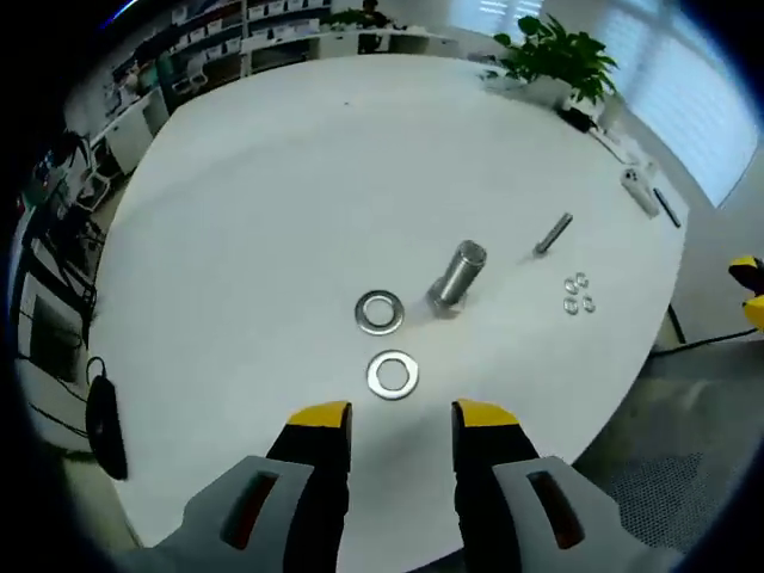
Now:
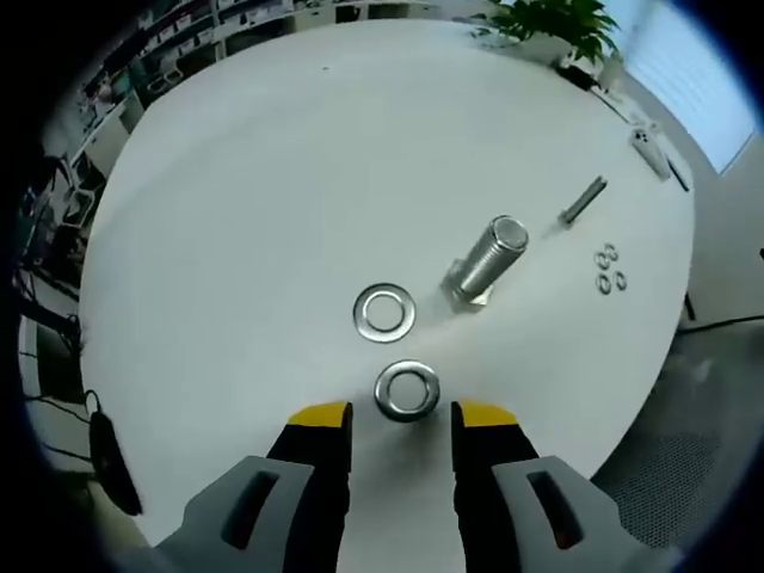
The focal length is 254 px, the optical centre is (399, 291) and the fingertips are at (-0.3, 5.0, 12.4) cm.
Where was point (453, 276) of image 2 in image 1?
[435, 289]
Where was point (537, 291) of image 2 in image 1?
[507, 307]
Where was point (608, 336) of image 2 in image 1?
[574, 351]
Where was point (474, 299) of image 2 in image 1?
[451, 306]
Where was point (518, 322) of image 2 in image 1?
[488, 330]
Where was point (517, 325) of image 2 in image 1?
[487, 332]
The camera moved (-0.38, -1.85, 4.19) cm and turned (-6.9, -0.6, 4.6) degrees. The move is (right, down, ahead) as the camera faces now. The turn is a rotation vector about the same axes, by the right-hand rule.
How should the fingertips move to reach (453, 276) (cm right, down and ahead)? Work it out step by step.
Match in image 1: (435, 289)
Lens distortion: small
Corrected for the turn = (435, 289) rotated by (6.9, 0.6, -4.6) degrees = (437, 255)
Parallax in y = 255 − 276 = -21 px
Pixels from centre = 255 − 291 = -36 px
Depth = (focal length × move down − pixels from centre × move ahead) / parallax = (254 × (-1.85) − (-36) × 4.19) / (-21) = (-469.9 − (-150.84)) / (-21) = -319.06 / (-21) = 15.2 cm
Right of the camera = (x − centre x) × depth / focal length = (453 − 399) × 15.2 / 254 = 3.2 cm
Down from the camera = (y − centre y) × depth / focal length = (276 − 291) × 15.2 / 254 = -0.9 cm
Offset = (right, down, depth) − fingertips = (3.2, -0.9, 15.2) − (-0.3, 5.0, 12.4) = (3.5, -5.9, 2.8) cm
Is that point where the fingertips would close? no
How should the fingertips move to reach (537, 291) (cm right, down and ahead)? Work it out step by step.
Match in image 1: (507, 307)
Lens distortion: too large to triangulate
Depth ≈ 16.3 cm
Right of the camera ≈ 10.0 cm
Down from the camera ≈ 0.0 cm
Offset = (right, down, depth) − fingertips = (10.0, 0.0, 16.3) − (-0.3, 5.0, 12.4) = (10.3, -5.0, 3.9) cm
Is that point where the fingertips would close? no
